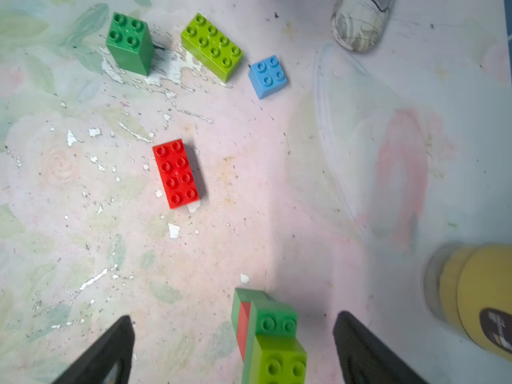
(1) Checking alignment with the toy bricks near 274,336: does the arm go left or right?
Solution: right
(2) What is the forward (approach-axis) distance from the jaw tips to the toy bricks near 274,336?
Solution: 0.039 meters
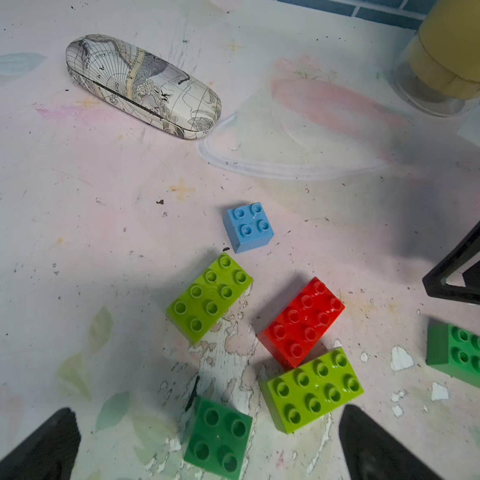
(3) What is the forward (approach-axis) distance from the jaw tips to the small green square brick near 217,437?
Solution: 0.029 meters
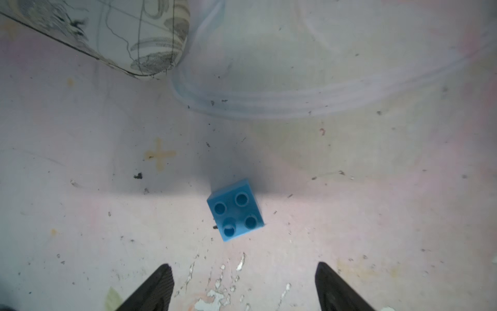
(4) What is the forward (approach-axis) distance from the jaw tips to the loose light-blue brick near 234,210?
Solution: 0.035 meters
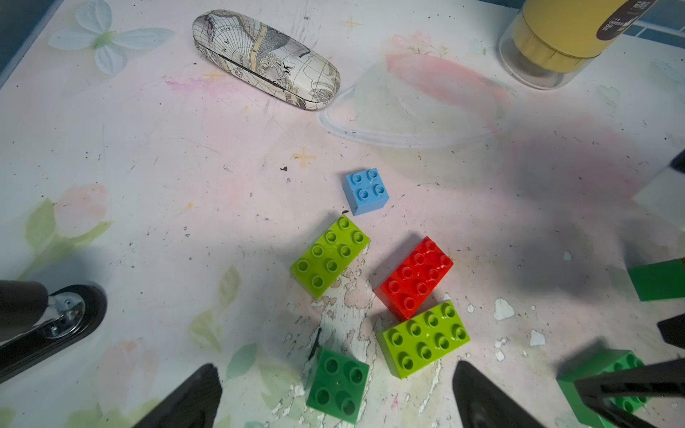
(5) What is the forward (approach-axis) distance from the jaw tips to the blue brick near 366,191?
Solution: 0.144 meters
